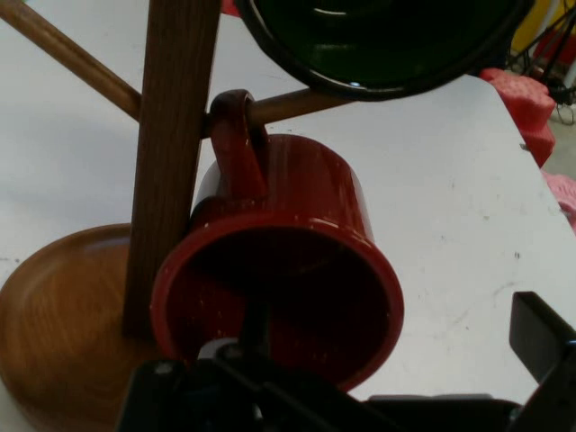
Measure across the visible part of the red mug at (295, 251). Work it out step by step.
Real size ≈ 8.8 cm
Edges: (190, 218), (399, 284)
Apparent size = √((399 - 190)² + (284 - 218)²) = 219 px
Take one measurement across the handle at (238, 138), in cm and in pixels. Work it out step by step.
Real size ≈ 4.4 cm
Edges: (238, 90), (238, 198)
Apparent size = 198 - 90 = 108 px
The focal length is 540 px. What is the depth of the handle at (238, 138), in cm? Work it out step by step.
Depth = focal length × real size / apparent size = 540 × 4.4 / 108 = 22.0 cm
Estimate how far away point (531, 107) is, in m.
0.886
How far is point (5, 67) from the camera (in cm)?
50.8
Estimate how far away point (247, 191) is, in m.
0.210
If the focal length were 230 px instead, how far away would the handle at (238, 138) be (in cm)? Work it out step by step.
Depth = focal length × real size / apparent size = 230 × 4.4 / 108 = 9.4 cm
